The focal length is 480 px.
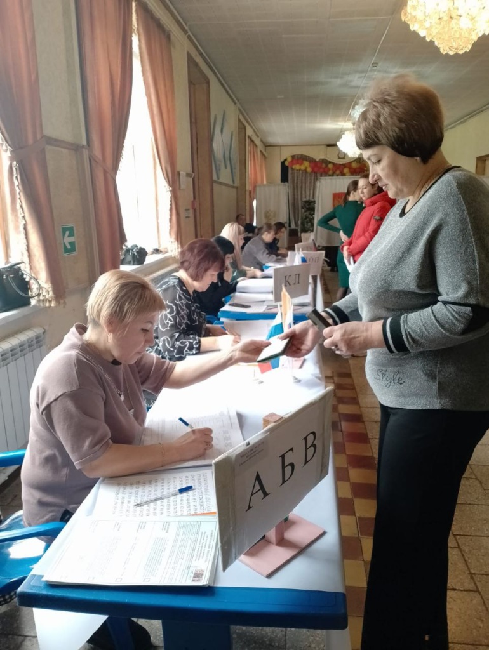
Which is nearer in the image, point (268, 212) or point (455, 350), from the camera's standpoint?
point (455, 350)

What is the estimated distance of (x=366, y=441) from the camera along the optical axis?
282 cm

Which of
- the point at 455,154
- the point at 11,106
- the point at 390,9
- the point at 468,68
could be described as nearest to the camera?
the point at 11,106

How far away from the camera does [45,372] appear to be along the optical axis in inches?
46.4

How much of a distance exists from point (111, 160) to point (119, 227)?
0.45m

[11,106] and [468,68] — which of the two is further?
[468,68]

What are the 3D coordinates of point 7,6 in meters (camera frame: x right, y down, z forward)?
(-1.05, -1.41, 2.14)

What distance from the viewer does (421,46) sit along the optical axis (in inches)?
227

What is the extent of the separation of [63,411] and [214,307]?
2.64m

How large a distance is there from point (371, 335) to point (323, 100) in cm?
893

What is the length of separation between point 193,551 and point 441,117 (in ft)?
3.37

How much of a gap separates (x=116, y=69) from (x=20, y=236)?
5.33ft

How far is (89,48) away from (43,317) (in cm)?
167

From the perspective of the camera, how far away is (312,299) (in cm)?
364

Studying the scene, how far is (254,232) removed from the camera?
30.5ft

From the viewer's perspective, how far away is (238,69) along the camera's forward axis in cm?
675

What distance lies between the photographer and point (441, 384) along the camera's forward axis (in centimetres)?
108

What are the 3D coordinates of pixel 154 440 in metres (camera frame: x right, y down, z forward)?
(-0.25, 0.32, 1.32)

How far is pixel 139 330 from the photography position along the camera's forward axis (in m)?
1.31

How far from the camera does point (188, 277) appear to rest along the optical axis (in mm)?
2598

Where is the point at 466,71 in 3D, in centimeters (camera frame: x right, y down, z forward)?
(314, -359, 684)

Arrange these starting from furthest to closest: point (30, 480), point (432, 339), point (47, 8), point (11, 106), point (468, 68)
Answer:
point (468, 68) > point (47, 8) > point (11, 106) > point (30, 480) > point (432, 339)
